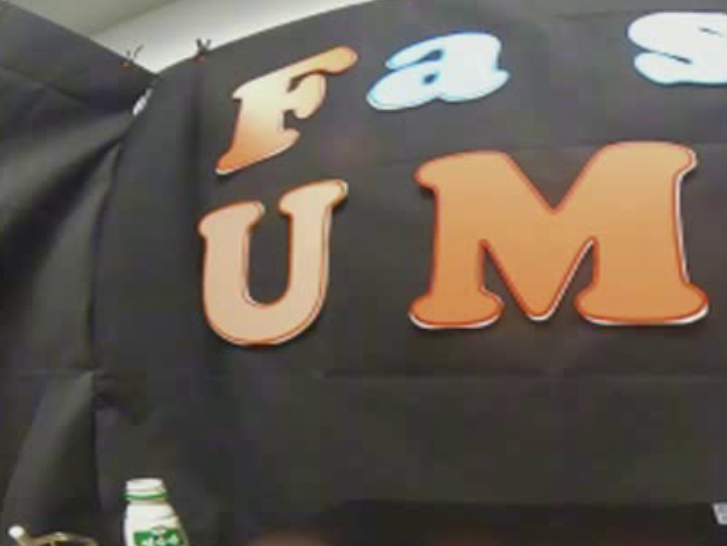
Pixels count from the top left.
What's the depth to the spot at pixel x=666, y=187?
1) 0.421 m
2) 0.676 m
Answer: 2) 0.676 m
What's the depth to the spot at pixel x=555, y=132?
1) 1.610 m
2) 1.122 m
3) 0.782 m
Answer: 3) 0.782 m
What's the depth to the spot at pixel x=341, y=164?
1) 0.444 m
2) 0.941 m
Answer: 2) 0.941 m
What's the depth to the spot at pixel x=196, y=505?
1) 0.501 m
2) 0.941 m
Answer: 2) 0.941 m
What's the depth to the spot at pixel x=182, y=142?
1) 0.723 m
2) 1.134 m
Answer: 2) 1.134 m
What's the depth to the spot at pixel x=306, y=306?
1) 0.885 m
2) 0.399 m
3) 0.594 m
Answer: 1) 0.885 m
